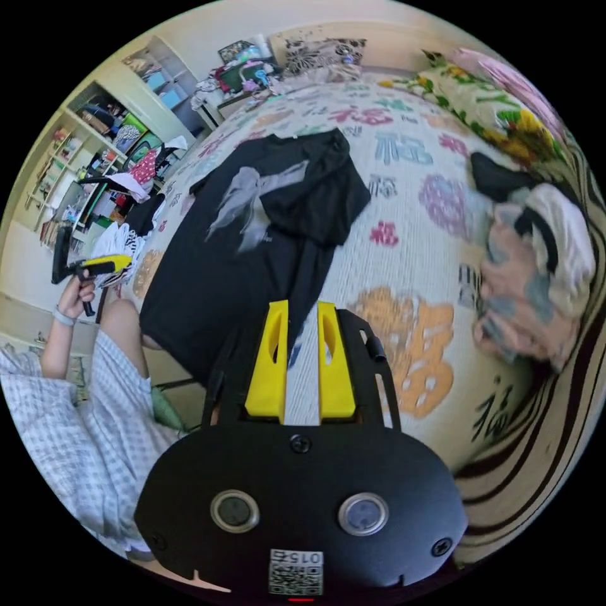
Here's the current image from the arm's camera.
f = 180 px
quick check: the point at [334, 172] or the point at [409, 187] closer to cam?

point at [409, 187]

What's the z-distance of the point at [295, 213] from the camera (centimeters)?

28.9

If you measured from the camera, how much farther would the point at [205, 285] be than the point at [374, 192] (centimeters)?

6.1

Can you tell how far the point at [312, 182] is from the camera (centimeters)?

30.4

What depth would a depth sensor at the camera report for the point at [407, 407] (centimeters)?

19.4

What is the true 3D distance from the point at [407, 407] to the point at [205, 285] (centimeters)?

41.1

